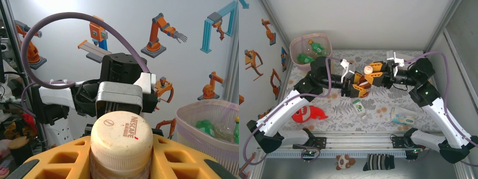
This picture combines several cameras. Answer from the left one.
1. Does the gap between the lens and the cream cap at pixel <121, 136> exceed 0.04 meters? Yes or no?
Yes
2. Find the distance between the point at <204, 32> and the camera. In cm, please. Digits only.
70.1
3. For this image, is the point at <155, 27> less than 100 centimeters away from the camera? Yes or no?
Yes
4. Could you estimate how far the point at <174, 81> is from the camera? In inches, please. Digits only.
30.4
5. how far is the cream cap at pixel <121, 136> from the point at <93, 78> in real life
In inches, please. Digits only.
26.9
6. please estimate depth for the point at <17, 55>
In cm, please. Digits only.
63.7
